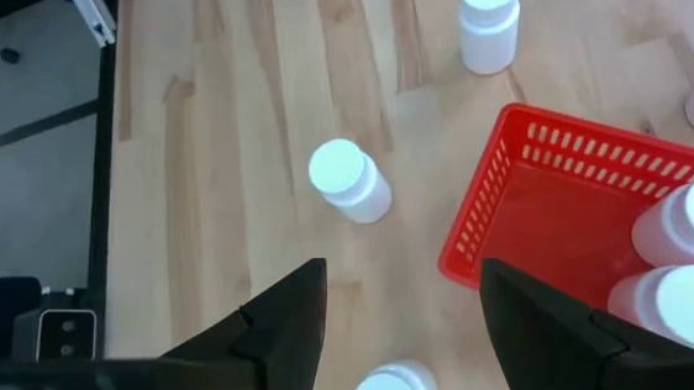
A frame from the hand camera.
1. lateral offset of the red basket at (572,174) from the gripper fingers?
0.122 m to the right
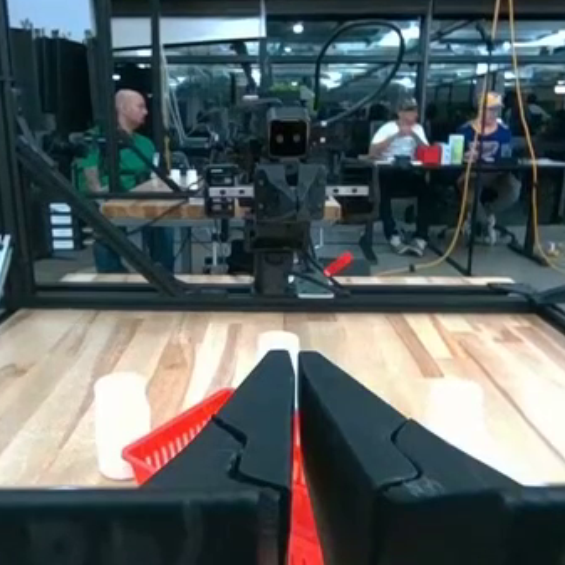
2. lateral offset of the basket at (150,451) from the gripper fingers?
0.079 m to the left
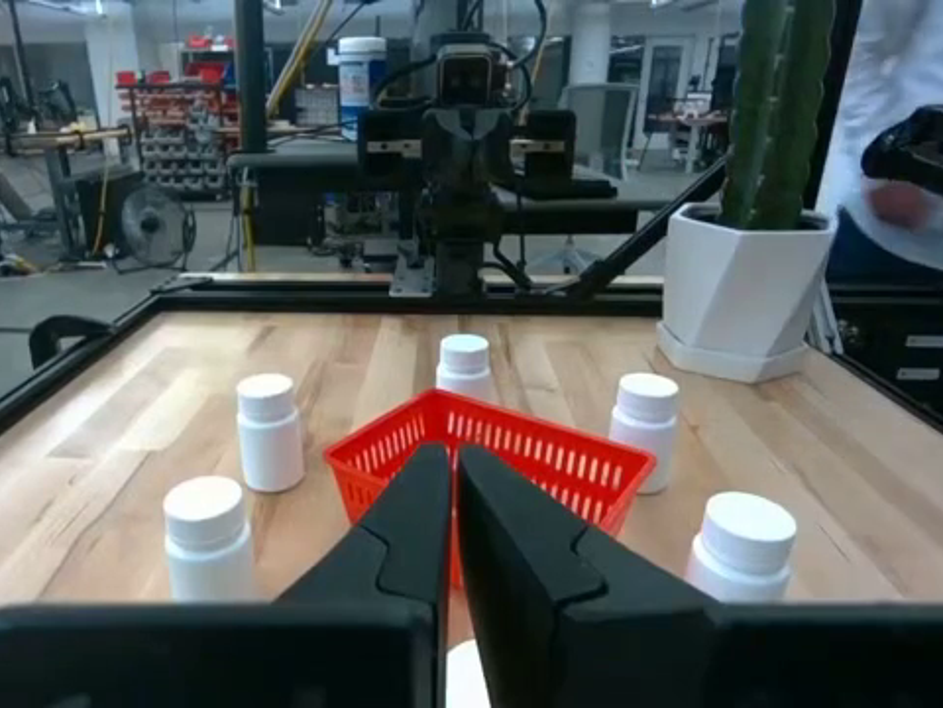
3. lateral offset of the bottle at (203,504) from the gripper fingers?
0.092 m to the left
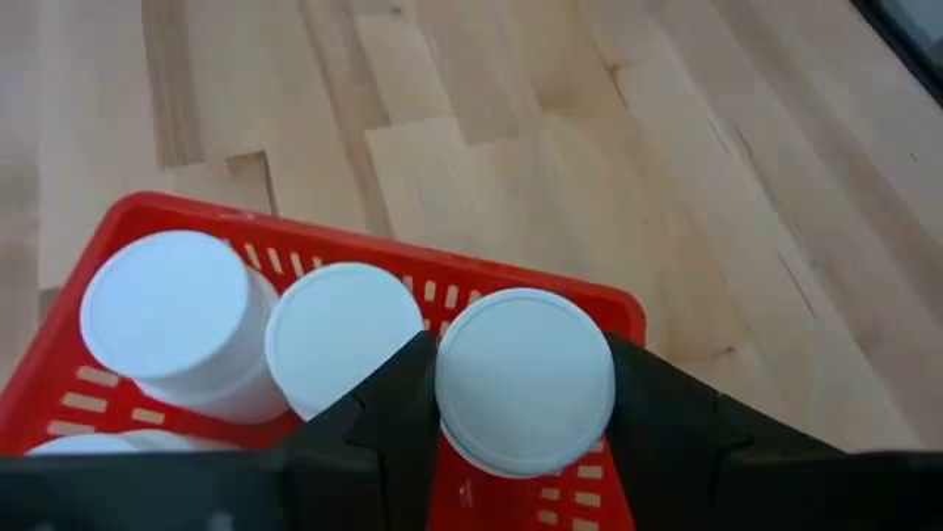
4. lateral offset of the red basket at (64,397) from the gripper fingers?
0.112 m to the left
